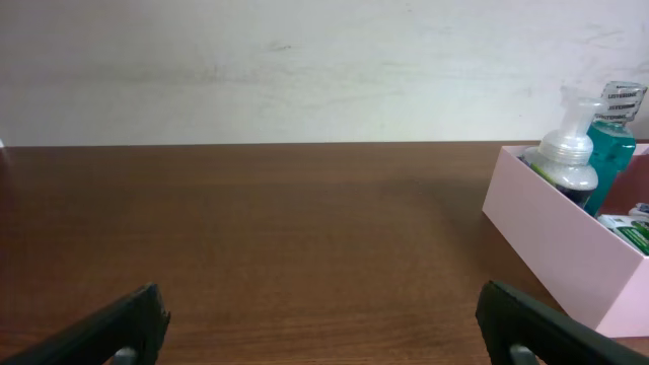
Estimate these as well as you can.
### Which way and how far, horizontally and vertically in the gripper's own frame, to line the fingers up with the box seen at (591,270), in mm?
Right by 221 mm and down by 111 mm.

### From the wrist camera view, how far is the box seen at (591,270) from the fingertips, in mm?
284 mm.

